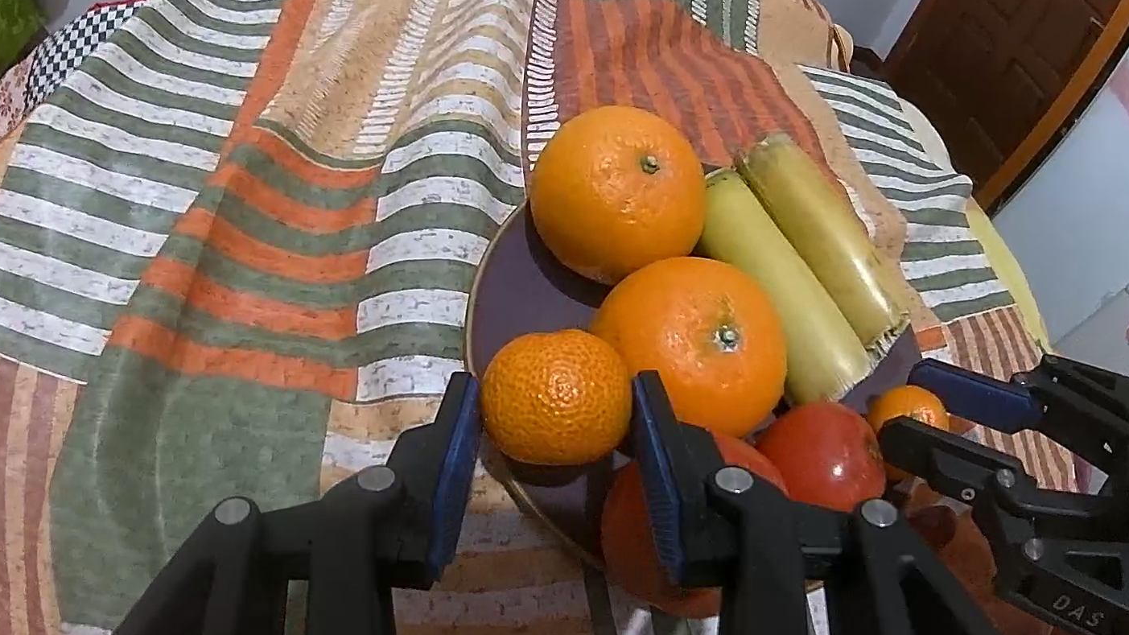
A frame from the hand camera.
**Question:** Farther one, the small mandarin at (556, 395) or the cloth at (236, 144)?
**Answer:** Looking at the small mandarin at (556, 395) and the cloth at (236, 144), the one further back is the cloth.

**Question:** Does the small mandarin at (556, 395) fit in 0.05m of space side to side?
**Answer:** Yep

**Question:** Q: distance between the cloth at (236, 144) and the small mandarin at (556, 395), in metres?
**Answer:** The straight-line distance between the cloth at (236, 144) and the small mandarin at (556, 395) is 0.176m.

